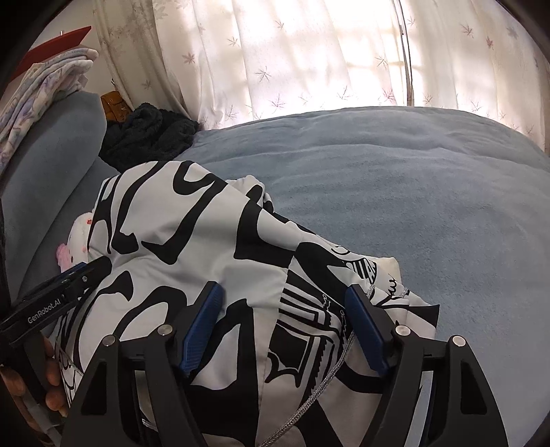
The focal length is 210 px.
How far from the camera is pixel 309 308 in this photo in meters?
0.10

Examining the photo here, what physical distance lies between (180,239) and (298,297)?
0.09 m

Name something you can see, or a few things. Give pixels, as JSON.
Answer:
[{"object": "bed", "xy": [413, 193]}]

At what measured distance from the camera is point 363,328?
0.08 m

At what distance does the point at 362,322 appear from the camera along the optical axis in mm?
83

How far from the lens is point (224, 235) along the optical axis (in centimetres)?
12.7

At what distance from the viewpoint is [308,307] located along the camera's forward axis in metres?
0.10

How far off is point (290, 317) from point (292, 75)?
42.31 inches

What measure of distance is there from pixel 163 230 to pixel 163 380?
4.47 inches

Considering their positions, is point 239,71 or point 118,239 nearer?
point 118,239

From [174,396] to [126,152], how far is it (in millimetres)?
1031

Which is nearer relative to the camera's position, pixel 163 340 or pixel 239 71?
pixel 163 340

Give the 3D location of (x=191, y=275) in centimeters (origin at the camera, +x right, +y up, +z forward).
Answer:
(-5.6, -3.2, 12.9)

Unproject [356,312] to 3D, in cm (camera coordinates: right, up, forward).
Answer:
(3.8, -4.0, 9.0)

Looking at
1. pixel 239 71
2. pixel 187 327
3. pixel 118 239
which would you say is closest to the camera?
pixel 187 327

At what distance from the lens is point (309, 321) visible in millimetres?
100

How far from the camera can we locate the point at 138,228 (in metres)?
0.14

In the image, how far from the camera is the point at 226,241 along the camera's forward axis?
0.417 ft
